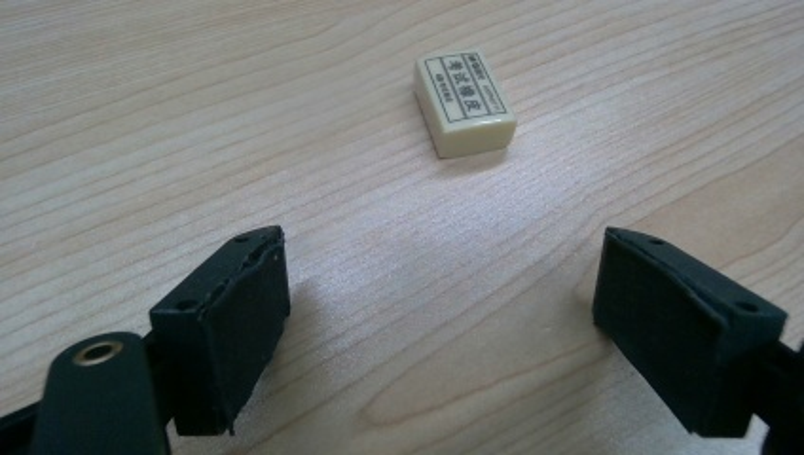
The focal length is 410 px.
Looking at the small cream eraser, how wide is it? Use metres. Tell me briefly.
Edge to edge, the small cream eraser spans 0.024 metres.

